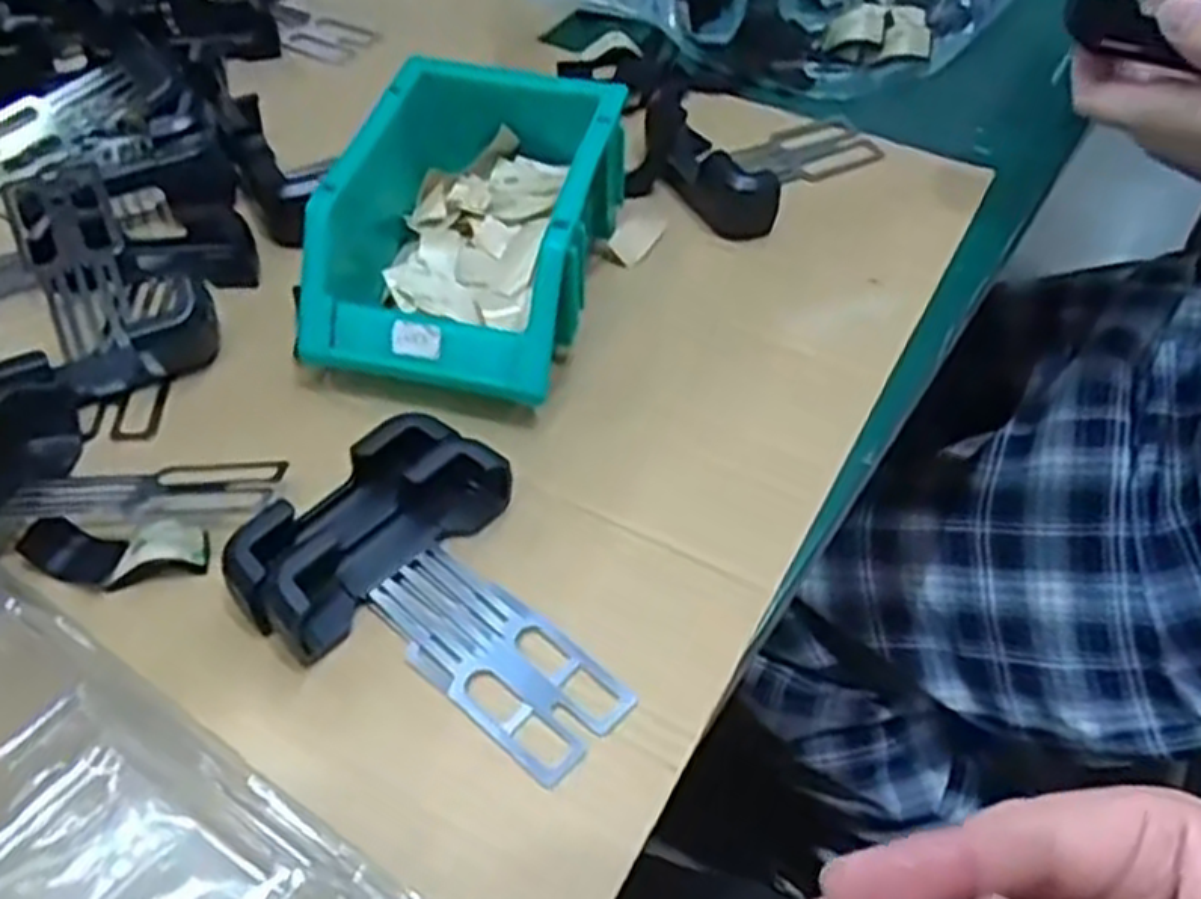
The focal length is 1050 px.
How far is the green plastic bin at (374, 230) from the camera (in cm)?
46.6
